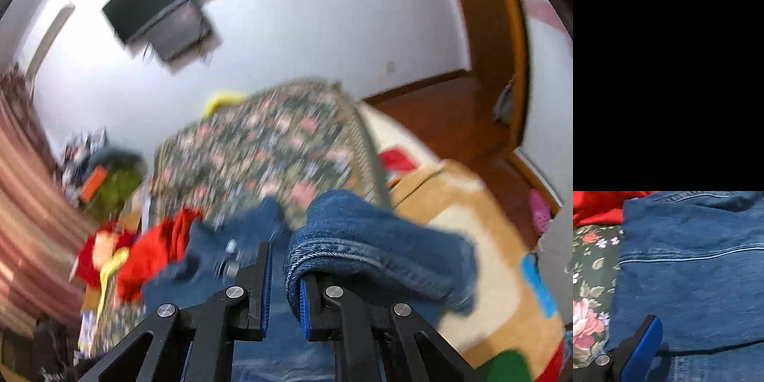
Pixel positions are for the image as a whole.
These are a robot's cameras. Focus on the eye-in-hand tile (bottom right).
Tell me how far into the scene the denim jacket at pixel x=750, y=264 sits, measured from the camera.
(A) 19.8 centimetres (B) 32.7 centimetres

A

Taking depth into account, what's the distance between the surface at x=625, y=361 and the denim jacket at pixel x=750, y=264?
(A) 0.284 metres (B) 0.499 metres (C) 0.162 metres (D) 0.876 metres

C

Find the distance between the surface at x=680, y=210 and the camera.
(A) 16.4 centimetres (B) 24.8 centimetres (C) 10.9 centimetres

B

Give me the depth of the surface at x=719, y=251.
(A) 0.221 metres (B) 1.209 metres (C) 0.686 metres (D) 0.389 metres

A

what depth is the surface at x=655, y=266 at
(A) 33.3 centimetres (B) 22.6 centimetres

B

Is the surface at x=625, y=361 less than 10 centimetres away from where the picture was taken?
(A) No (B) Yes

B

